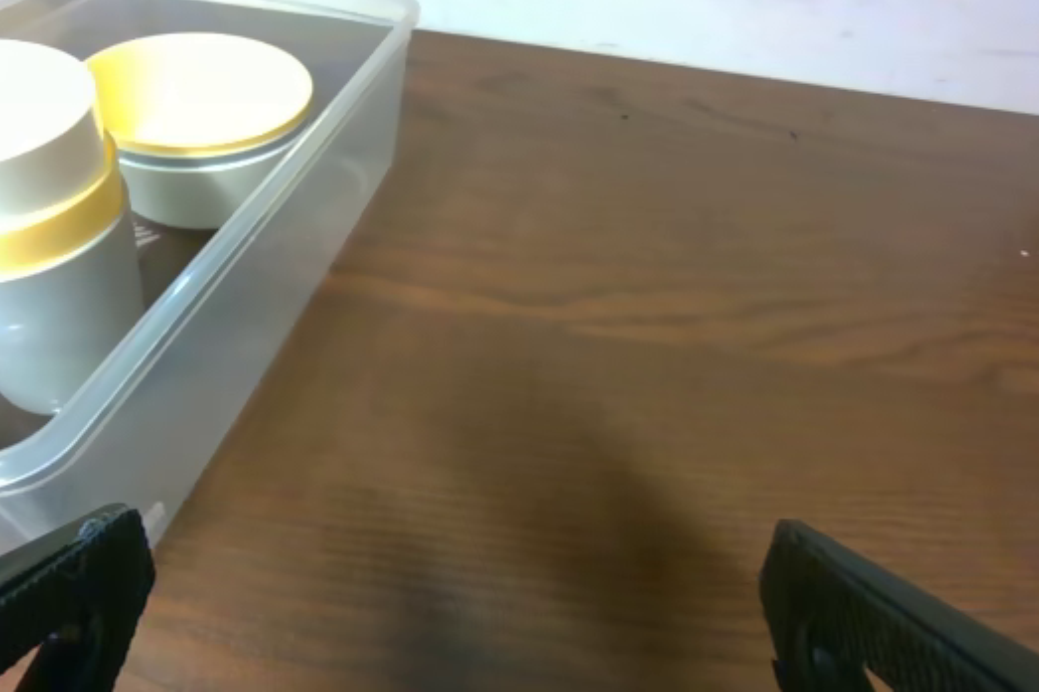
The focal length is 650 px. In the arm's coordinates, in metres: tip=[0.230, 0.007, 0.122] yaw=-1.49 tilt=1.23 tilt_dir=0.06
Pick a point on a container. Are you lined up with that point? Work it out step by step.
Container: at (124, 446)
Spot straight below the gripper: below the picture
Error right in the picture ≈ -0.086 m
Error up in the picture ≈ 0.059 m
Picture right, in the arm's axes = (cos(yaw), sin(yaw)) = (cos(-1.49), sin(-1.49)) = (0.081, -0.997)
Picture up, in the arm's axes = (-sin(yaw), cos(yaw)) = (0.997, 0.081)
Move = error right × picture right + error up × picture up = -0.086 × (0.081, -0.997) + 0.059 × (0.997, 0.081) = (0.052, 0.091) m
Goal = tip + move = (0.230, 0.007) + (0.052, 0.091) = (0.282, 0.098) m
Distance to move = √(0.052² + 0.091²) = 0.105 m
Lined up (within 0.02 m)? 0.105 ≥ 0.02, so no
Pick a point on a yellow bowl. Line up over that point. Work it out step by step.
Yellow bowl: at (203, 94)
Spot straight below the gripper: below the picture
Error right in the picture ≈ -0.133 m
Error up in the picture ≈ 0.302 m
Picture right, in the arm's axes = (cos(yaw), sin(yaw)) = (cos(-1.49), sin(-1.49)) = (0.081, -0.997)
Picture up, in the arm's axes = (-sin(yaw), cos(yaw)) = (0.997, 0.081)
Move = error right × picture right + error up × picture up = -0.133 × (0.081, -0.997) + 0.302 × (0.997, 0.081) = (0.290, 0.157) m
Goal = tip + move = (0.230, 0.007) + (0.290, 0.157) = (0.520, 0.164) m
Distance to move = √(0.290² + 0.157²) = 0.330 m
Lined up before the move (within 0.02 m)? 0.330 ≥ 0.02, so no
